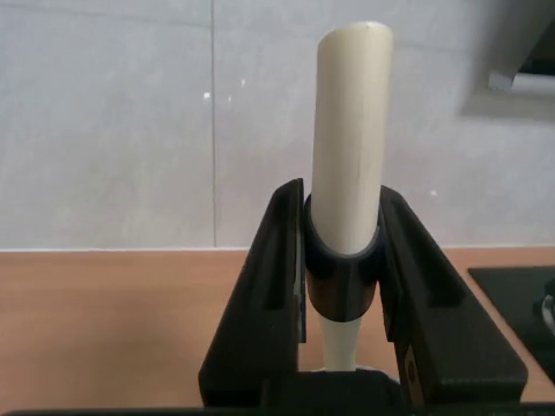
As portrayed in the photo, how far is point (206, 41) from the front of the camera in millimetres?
581

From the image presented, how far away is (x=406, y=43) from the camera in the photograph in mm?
608

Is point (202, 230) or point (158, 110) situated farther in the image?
point (202, 230)

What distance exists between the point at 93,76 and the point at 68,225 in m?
0.294

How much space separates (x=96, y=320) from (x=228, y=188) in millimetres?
311

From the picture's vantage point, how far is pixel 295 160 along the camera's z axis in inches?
27.81

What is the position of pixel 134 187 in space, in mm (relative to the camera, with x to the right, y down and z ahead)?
(-258, -36, 704)

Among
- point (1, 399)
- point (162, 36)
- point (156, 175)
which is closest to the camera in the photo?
point (1, 399)

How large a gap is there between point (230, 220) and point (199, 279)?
0.150 meters

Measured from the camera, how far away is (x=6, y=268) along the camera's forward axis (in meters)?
0.634

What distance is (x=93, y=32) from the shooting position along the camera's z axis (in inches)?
22.05

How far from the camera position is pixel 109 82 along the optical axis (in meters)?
0.600

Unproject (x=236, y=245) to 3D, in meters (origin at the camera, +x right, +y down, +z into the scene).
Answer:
(-0.085, 0.079, 0.797)

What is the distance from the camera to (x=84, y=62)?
0.582 meters

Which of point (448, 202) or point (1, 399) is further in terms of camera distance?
point (448, 202)

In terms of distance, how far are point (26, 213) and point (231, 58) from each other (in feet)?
1.531

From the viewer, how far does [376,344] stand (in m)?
0.513

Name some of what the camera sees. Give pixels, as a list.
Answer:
- handle (348, 138)
